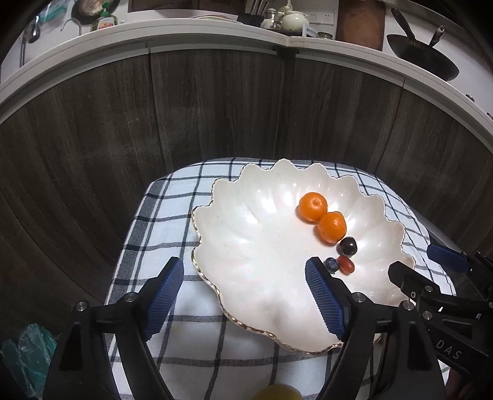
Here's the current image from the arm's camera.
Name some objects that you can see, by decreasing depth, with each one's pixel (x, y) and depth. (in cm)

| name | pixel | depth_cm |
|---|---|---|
| white scalloped bowl | [254, 248] | 25.2 |
| blueberry | [347, 246] | 23.2 |
| blueberry | [332, 265] | 21.8 |
| dark cherry | [347, 266] | 21.4 |

